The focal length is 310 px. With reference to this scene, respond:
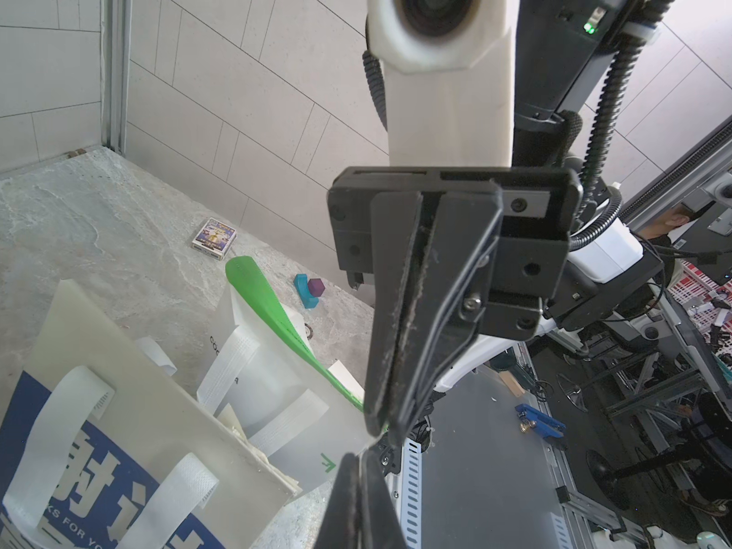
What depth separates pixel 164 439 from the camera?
19.4cm

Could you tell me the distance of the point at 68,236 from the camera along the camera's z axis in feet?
1.603

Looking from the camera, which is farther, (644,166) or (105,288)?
(644,166)

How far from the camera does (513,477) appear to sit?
645 millimetres

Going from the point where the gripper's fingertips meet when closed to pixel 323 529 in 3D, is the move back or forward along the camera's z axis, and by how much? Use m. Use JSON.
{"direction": "back", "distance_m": 0.032}

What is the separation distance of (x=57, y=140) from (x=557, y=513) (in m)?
1.228

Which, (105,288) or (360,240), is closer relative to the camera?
(360,240)

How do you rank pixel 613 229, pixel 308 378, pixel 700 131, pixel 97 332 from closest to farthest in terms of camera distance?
pixel 97 332
pixel 308 378
pixel 613 229
pixel 700 131

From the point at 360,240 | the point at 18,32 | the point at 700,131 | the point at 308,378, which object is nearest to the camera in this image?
the point at 360,240

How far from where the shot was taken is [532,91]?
0.578 ft

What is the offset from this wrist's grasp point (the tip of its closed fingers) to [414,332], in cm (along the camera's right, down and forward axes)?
(1.7, -3.7, 0.6)

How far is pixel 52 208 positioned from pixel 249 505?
0.599m

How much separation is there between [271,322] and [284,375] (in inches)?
2.15

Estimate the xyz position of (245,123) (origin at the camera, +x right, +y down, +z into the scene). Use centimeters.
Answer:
(-24.9, -28.9, 63.8)

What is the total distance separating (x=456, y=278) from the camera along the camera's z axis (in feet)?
0.345

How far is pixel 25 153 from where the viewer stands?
535 millimetres

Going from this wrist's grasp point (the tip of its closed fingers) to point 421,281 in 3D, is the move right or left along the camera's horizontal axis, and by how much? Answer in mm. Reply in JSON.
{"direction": "right", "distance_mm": 21}

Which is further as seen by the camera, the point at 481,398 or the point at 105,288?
the point at 481,398

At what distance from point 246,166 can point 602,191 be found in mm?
652

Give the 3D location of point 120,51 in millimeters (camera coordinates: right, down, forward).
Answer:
(-467, -395, 590)

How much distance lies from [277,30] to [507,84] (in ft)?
1.922

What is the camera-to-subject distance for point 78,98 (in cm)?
58.0

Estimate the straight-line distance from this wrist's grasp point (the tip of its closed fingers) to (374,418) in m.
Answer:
0.012

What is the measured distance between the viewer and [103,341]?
0.189m

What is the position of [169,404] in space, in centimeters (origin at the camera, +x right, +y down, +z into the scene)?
(-12.4, 7.7, 18.7)

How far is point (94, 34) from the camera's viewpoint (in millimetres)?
554

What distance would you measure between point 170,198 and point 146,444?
1.956 feet
